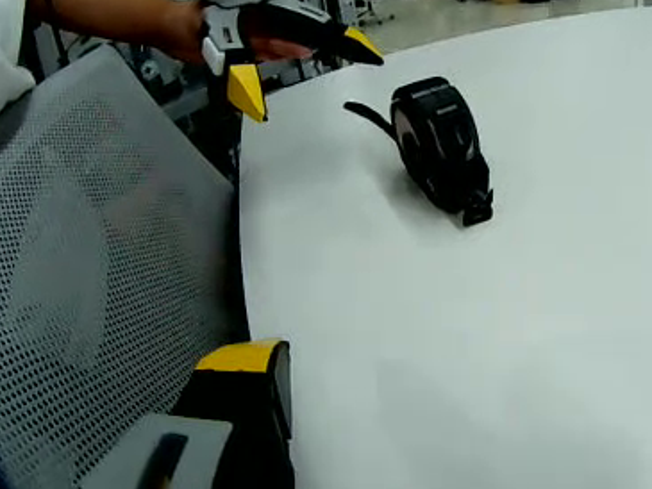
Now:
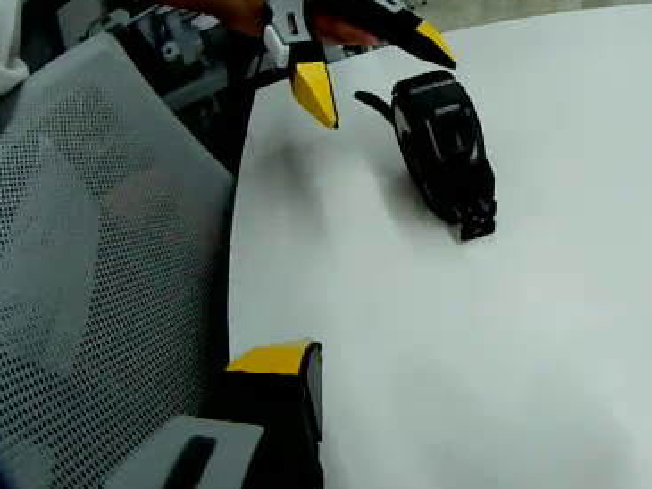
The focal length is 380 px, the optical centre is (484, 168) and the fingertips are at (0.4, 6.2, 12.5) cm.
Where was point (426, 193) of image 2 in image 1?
[427, 187]
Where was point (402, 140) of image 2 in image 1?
[402, 140]
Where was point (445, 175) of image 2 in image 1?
[446, 170]
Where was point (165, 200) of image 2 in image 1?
[172, 205]
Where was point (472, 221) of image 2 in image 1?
[473, 209]
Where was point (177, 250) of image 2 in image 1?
[189, 253]
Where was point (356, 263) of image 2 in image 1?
[366, 253]
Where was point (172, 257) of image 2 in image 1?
[184, 260]
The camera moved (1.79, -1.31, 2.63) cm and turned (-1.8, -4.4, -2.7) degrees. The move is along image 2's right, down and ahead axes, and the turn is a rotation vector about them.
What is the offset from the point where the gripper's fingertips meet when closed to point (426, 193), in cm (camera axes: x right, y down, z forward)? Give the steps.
Same point in image 1: (427, 187)
Lens distortion: small
Without the rotation = (427, 187) rotated by (1.8, 4.4, 2.7) degrees = (456, 173)
Disparity in x = 456 - 426 = 30 px
Pixels from centre = 456 - 484 = -28 px
Depth = (focal length · move right - pixels from centre · move ahead) / disparity = (380 · 1.79 - (-28) · 2.63) / 30 = (680.2 - (-73.64)) / 30 = 753.84 / 30 = 25.1 cm
Right of the camera = (x - centre x) · depth / focal length = (426 - 484) · 25.1 / 380 = -3.8 cm
Down from the camera = (y - centre y) · depth / focal length = (193 - 168) · 25.1 / 380 = 1.7 cm
Offset = (right, down, depth) - fingertips = (-3.8, 1.7, 25.1) - (0.4, 6.2, 12.5) = (-4.2, -4.5, 12.6) cm
Between the fingers? no
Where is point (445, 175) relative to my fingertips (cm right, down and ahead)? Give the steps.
Same point in image 1: (446, 170)
Lens distortion: small
Without the rotation = (446, 170) rotated by (1.8, 4.4, 2.7) degrees = (476, 157)
Disparity in x = 476 - 445 = 31 px
Pixels from centre = 476 - 484 = -8 px
Depth = (focal length · move right - pixels from centre · move ahead) / disparity = (380 · 1.79 - (-8) · 2.63) / 31 = (680.2 - (-21.04)) / 31 = 701.24 / 31 = 22.6 cm
Right of the camera = (x - centre x) · depth / focal length = (445 - 484) · 22.6 / 380 = -2.3 cm
Down from the camera = (y - centre y) · depth / focal length = (175 - 168) · 22.6 / 380 = 0.4 cm
Offset = (right, down, depth) - fingertips = (-2.3, 0.4, 22.6) - (0.4, 6.2, 12.5) = (-2.7, -5.8, 10.1) cm
Between the fingers? no
